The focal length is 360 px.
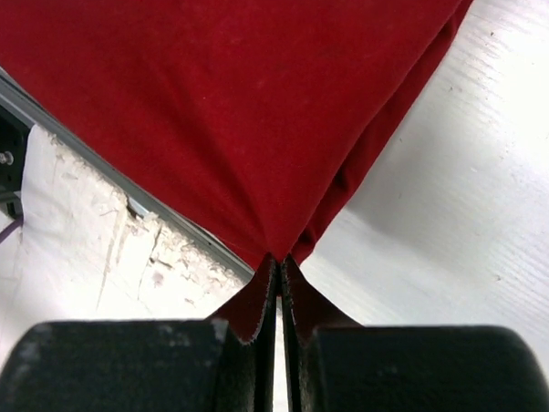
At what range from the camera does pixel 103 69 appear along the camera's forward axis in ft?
0.694

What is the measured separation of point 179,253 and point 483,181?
0.717ft

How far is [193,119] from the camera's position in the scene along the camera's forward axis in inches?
7.68

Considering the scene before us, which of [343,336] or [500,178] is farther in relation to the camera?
[500,178]

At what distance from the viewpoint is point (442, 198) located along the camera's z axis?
7.88 inches

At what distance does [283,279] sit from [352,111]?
0.313 ft

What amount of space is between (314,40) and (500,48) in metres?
0.092

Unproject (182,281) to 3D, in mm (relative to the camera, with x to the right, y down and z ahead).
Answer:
(-74, 61, 291)

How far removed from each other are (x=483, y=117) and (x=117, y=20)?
0.214m

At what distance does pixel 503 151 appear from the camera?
0.597ft

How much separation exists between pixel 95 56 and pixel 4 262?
32.0cm

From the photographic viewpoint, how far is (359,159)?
20.1cm

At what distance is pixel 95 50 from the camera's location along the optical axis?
0.214m

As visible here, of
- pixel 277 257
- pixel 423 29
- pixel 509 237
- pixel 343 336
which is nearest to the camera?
pixel 343 336

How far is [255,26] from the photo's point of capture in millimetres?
194

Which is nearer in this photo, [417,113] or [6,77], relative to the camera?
[417,113]

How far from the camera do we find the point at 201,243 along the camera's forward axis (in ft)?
0.923

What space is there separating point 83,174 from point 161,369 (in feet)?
1.068

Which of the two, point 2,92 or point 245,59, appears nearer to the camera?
point 245,59

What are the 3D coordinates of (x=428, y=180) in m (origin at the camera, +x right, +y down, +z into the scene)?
(0.087, -0.015, 0.201)

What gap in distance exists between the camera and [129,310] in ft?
1.077

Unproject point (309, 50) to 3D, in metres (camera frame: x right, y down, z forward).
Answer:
(0.018, -0.079, 0.183)

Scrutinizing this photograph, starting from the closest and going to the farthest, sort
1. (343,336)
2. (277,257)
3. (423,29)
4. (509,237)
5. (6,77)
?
(343,336) → (277,257) → (423,29) → (509,237) → (6,77)
